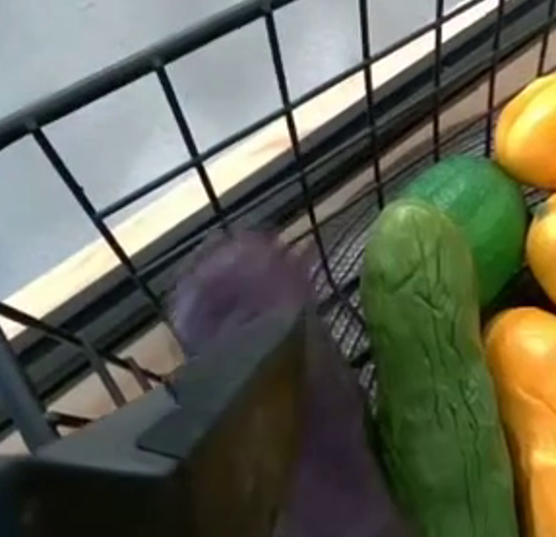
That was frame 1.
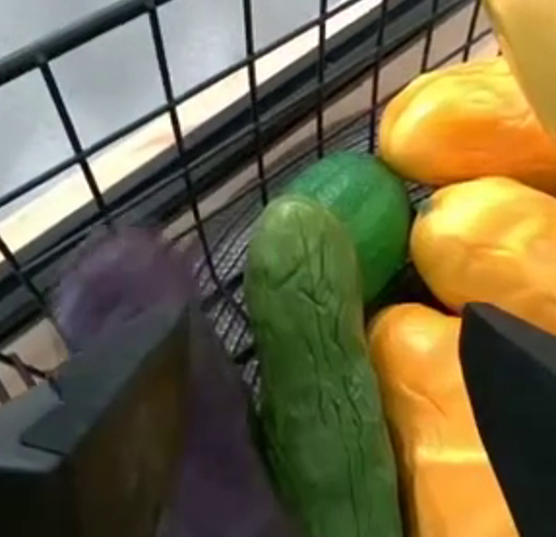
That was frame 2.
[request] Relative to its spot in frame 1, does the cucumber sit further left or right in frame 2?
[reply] left
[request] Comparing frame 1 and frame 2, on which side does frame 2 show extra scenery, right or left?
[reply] right
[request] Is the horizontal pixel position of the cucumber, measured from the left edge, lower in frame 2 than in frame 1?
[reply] yes
